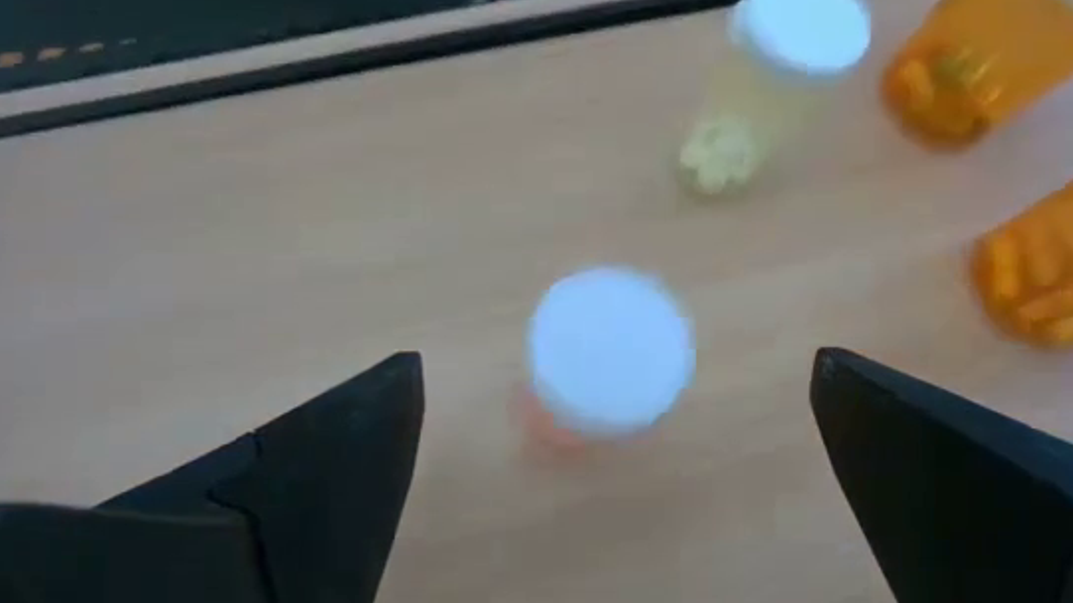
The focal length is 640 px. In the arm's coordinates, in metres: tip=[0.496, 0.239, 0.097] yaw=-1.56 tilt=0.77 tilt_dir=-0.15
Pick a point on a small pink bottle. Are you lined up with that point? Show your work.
Small pink bottle: at (601, 360)
Where the gripper would land if lowered straight down: (618, 379)
Error right in the image ≈ -0.005 m
Error up in the image ≈ 0.000 m
Image right, in the arm's axes = (cos(yaw), sin(yaw)) = (cos(-1.56), sin(-1.56)) = (0.011, -1.000)
Image up, in the arm's axes = (-sin(yaw), cos(yaw)) = (1.000, 0.011)
Move = error right × image right + error up × image up = -0.005 × (0.011, -1.000) + 0.000 × (1.000, 0.011) = (0.000, 0.005) m
New position = tip + move = (0.496, 0.239) + (0.000, 0.005) = (0.496, 0.244) m
Distance to move = √(0.000² + 0.005²) = 0.005 m
Lined up (within 0.02 m)? 0.005 < 0.02, so yes
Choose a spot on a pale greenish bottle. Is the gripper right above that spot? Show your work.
Pale greenish bottle: at (768, 74)
Where the gripper would land if lowered straight down: (618, 379)
Error right in the image ≈ 0.032 m
Error up in the image ≈ 0.062 m
Image right, in the arm's axes = (cos(yaw), sin(yaw)) = (cos(-1.56), sin(-1.56)) = (0.011, -1.000)
Image up, in the arm's axes = (-sin(yaw), cos(yaw)) = (1.000, 0.011)
Move = error right × image right + error up × image up = 0.032 × (0.011, -1.000) + 0.062 × (1.000, 0.011) = (0.062, -0.031) m
New position = tip + move = (0.496, 0.239) + (0.062, -0.031) = (0.558, 0.208) m
Distance to move = √(0.062² + (-0.031)²) = 0.069 m
Lined up (within 0.02 m)? 0.069 ≥ 0.02, so no
